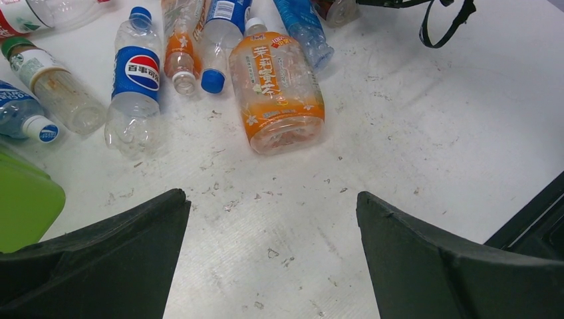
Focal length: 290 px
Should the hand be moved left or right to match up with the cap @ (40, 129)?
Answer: Left
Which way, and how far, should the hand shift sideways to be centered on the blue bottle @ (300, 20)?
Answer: 2.9 cm right
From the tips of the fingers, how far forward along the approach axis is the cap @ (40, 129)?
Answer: Approx. 17.3 cm
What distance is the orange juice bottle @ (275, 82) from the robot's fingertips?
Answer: Approx. 23.3 cm
